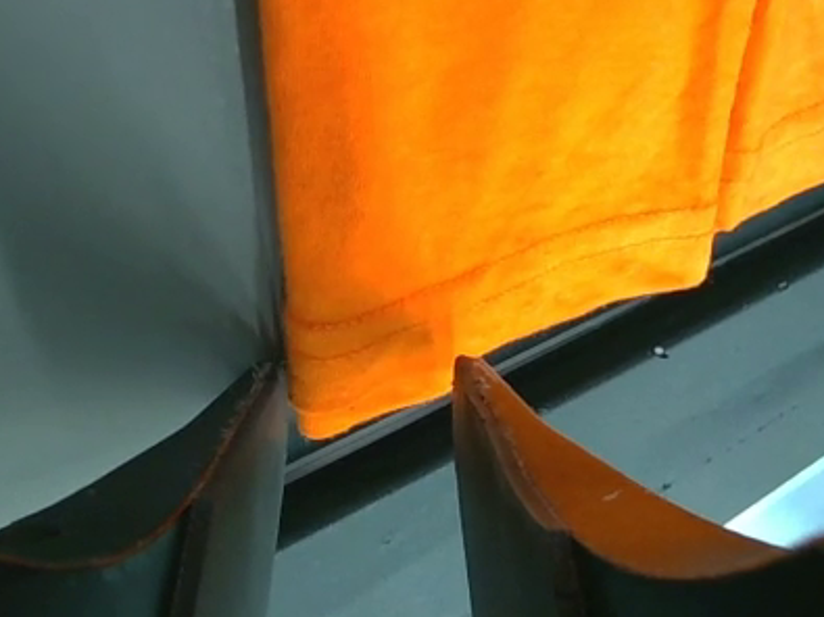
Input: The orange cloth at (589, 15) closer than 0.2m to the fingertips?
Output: yes
